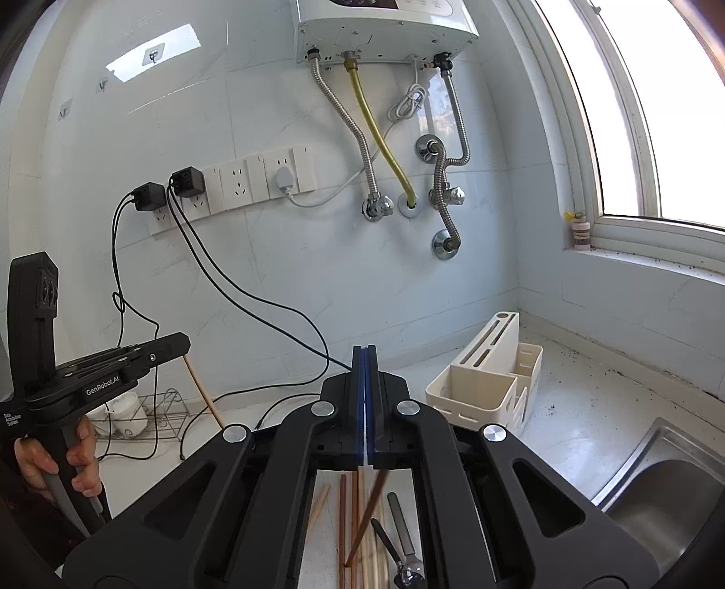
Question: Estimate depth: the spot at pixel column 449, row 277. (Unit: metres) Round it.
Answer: 0.61

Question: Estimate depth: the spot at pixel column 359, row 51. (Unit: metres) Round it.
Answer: 0.40

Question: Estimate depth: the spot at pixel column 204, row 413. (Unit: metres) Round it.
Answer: 0.53

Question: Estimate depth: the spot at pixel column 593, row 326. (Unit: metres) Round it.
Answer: 0.44

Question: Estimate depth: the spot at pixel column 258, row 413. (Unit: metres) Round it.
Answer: 0.52

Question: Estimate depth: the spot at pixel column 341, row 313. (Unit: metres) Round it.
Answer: 0.57

